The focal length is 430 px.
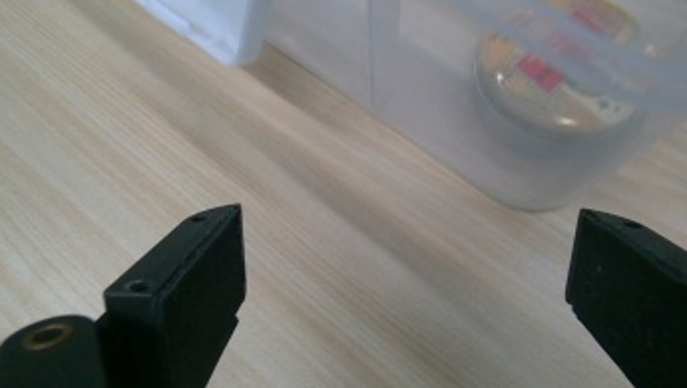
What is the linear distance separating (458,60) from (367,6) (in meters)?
0.055

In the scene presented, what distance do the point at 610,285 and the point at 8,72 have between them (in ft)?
0.872

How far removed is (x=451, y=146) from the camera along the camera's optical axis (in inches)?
7.44

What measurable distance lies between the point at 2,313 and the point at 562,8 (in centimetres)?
28.4

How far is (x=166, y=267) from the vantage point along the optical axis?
0.071 meters

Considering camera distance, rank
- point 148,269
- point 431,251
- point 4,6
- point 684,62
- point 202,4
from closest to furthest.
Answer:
1. point 148,269
2. point 202,4
3. point 431,251
4. point 684,62
5. point 4,6

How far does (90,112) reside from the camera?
207 mm

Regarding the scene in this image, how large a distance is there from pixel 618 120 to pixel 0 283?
27.3 centimetres

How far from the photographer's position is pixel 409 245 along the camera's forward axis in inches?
6.91

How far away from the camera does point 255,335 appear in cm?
16.8

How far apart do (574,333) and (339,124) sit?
129mm

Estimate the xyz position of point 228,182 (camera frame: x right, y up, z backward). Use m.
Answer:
(-0.050, 0.005, -0.190)

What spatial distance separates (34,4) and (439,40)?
20.9 centimetres

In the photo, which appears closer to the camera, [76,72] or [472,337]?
[472,337]

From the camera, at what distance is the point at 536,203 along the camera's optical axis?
178mm

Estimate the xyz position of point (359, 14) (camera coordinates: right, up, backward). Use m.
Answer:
(0.008, 0.090, -0.217)

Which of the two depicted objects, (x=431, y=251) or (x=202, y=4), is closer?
(x=202, y=4)

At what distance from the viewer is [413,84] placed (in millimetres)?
201

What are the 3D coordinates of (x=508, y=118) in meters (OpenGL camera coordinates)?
(0.075, 0.034, -0.192)

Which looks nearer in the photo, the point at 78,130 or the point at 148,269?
the point at 148,269

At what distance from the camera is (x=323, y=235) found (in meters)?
0.179

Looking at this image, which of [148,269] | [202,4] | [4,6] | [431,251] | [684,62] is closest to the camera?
[148,269]

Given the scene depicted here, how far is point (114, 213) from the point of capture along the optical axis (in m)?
0.189
